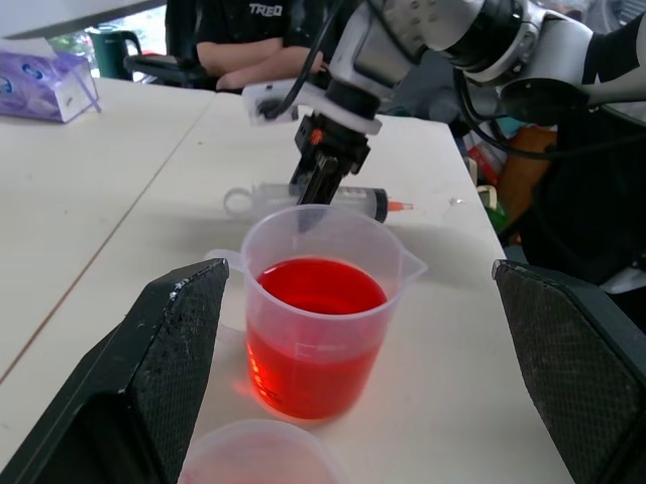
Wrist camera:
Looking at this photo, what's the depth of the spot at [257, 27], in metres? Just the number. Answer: 1.014
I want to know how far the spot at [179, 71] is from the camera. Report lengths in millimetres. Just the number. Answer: 1003
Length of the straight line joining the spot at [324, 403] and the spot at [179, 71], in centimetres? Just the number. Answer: 100.7
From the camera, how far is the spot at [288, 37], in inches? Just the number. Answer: 39.4
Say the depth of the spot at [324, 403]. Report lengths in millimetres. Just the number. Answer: 233
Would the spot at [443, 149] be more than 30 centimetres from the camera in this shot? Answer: Yes
